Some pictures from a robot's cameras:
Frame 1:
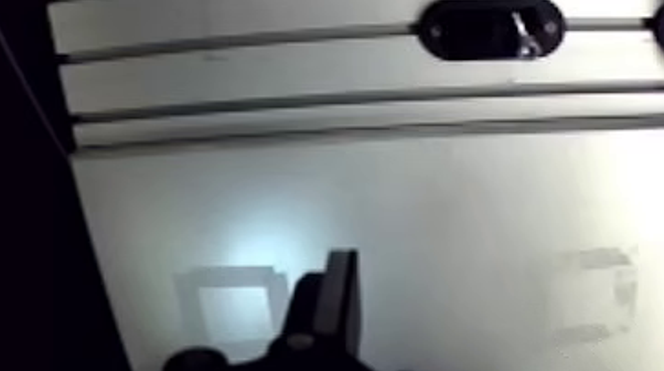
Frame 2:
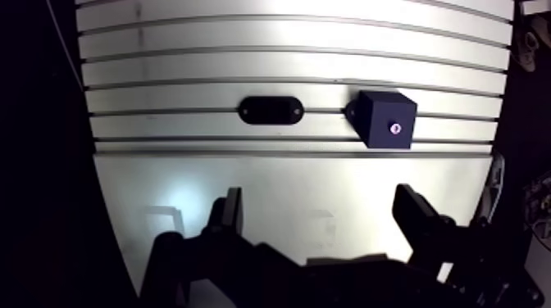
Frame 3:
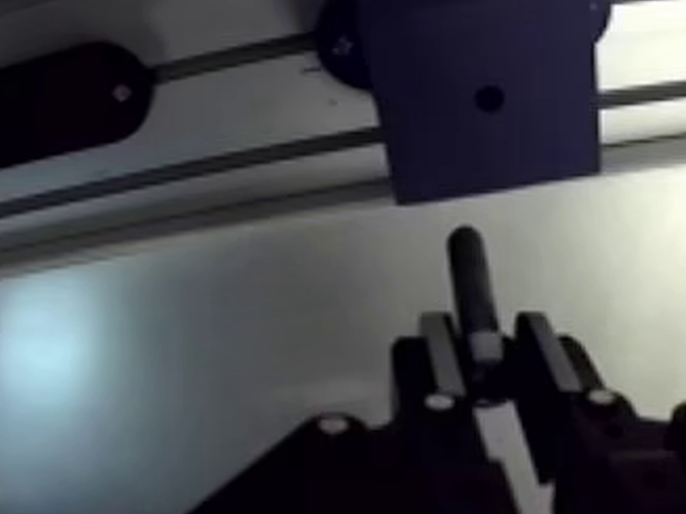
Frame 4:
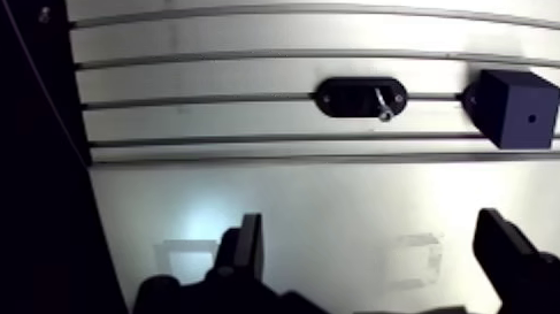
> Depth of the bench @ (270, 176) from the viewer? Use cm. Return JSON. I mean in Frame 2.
{"estimate_cm": 55.3}
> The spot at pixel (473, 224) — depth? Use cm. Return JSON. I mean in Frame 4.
{"estimate_cm": 56.5}
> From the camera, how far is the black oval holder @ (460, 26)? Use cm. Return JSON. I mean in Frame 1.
{"estimate_cm": 47.3}
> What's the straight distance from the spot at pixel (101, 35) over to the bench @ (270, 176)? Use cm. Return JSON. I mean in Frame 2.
{"estimate_cm": 38.7}
